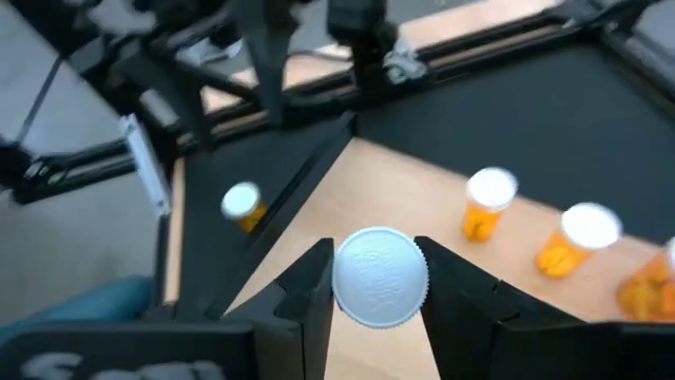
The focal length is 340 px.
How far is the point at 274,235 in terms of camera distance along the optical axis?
278 mm

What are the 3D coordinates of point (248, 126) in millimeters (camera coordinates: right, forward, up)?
(-149, 566, 109)

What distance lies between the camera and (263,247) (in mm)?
268

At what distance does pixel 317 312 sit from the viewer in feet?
0.24

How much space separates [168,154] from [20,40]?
373.4cm

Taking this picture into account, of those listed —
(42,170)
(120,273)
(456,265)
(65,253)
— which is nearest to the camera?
(456,265)

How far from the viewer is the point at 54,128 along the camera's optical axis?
7.127 ft

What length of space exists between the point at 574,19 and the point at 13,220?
8.038 feet

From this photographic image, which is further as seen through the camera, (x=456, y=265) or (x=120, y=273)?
(x=120, y=273)

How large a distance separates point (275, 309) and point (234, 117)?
1.853ft

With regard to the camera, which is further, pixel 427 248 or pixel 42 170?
pixel 42 170

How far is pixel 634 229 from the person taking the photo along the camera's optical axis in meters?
0.38

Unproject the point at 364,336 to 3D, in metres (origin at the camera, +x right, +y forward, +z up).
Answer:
(0.017, 0.233, -0.098)

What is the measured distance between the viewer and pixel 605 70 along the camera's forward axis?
1.686ft

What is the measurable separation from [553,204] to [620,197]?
76mm

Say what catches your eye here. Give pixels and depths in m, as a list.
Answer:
- bottle (380, 277): 0.089 m

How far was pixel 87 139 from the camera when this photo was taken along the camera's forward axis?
2047 millimetres

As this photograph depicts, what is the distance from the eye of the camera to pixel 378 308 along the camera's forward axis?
0.09m
